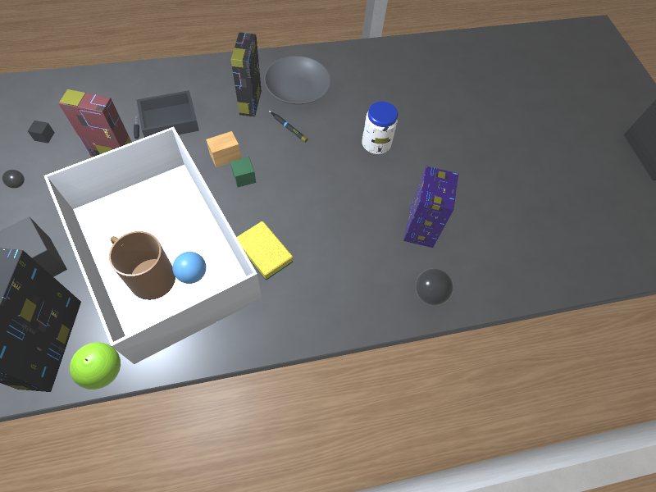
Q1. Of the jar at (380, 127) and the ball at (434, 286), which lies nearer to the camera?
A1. ball

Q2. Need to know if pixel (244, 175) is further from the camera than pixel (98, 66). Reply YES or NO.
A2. NO.

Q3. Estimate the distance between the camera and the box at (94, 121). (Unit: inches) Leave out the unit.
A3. 37.6

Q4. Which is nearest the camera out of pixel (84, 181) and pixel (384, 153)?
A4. pixel (84, 181)

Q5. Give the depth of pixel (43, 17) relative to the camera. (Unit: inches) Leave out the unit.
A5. 87.0

